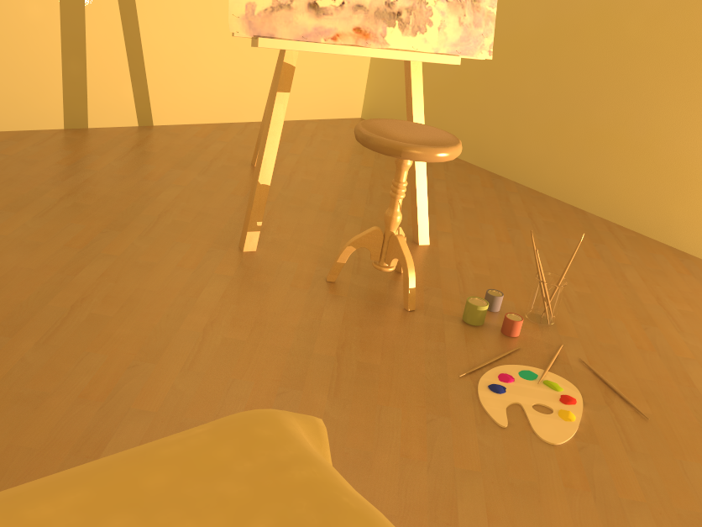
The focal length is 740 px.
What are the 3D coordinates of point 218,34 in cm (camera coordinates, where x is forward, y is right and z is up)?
(406, -72, 125)

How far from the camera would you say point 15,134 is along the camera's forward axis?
3520 mm

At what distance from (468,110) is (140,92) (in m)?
1.82

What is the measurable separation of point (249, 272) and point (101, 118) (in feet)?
5.81

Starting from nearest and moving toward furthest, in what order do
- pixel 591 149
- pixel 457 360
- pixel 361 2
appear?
pixel 457 360 < pixel 361 2 < pixel 591 149

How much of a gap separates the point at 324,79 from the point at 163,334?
294 cm

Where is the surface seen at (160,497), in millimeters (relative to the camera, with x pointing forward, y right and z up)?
(918, -236, -290)

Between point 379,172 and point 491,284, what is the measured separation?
1291 millimetres

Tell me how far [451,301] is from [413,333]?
311mm

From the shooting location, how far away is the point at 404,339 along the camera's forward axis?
2279 millimetres

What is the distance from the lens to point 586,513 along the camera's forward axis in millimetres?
1672

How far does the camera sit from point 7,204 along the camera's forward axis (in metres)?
2.74

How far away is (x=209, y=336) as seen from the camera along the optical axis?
2.11 metres

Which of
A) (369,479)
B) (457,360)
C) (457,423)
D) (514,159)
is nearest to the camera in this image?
(369,479)

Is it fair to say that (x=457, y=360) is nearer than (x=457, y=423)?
No

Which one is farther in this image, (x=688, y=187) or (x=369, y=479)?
(x=688, y=187)

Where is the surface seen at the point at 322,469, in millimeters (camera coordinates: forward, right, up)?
(1013, -38, -281)

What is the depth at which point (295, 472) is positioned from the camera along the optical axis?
0.99m

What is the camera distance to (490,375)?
2152mm

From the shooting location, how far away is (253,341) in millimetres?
2122

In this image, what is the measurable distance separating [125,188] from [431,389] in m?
1.69

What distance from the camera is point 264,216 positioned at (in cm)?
305
